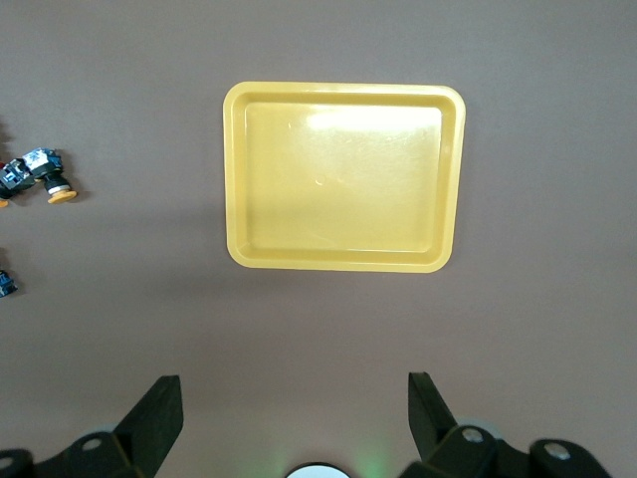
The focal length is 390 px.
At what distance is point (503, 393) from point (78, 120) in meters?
0.797

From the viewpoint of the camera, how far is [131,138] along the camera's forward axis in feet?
1.864

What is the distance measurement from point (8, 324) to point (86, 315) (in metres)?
0.137

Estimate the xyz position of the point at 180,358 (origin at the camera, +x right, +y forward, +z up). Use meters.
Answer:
(-0.236, 0.645, -0.197)

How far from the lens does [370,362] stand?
0.634 metres

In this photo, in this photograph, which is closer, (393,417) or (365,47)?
(365,47)

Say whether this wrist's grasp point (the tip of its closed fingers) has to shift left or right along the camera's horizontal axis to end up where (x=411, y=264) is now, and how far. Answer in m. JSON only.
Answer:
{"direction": "right", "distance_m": 0.144}

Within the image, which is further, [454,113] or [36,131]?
[36,131]

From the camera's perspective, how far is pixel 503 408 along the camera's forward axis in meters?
0.645

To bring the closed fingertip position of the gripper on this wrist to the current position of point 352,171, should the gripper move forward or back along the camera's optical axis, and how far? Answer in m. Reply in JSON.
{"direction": "forward", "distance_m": 0.404}

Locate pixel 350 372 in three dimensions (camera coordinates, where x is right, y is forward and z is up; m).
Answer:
(0.050, 0.640, -0.220)

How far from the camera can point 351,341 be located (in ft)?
2.056

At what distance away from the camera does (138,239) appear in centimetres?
60.3

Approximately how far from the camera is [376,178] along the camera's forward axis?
0.569m

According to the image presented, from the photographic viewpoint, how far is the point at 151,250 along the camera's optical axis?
1.987 ft

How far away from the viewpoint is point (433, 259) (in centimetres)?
57.1

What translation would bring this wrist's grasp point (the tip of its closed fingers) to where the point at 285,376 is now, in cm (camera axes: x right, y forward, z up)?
(-4.9, 48.2, -16.9)

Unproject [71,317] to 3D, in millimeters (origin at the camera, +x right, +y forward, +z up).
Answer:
(-416, 636, -128)

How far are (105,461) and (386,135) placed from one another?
0.524 m

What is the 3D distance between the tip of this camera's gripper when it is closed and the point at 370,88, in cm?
44.8

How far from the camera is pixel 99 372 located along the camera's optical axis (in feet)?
2.157

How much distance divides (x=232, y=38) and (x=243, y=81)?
58 millimetres

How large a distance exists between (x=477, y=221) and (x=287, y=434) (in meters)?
0.480

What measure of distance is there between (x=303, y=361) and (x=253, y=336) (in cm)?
9.3

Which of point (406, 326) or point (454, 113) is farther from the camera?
point (406, 326)
